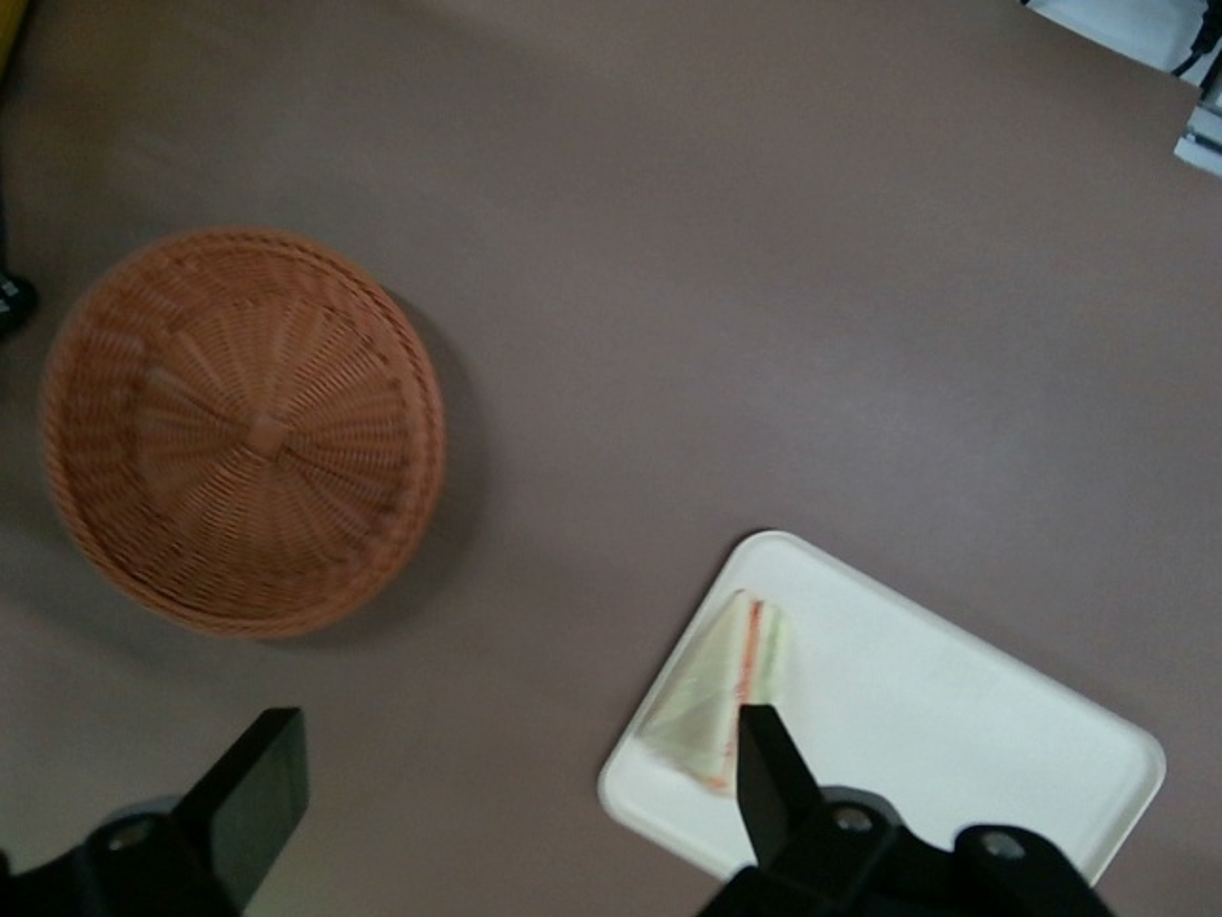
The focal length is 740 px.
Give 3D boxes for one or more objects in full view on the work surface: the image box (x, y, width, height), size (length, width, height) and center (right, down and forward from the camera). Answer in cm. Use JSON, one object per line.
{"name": "brown wicker basket", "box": [44, 229, 401, 409], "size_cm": [28.5, 28.2, 5.5], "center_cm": [-26.4, -1.8, 55.7]}

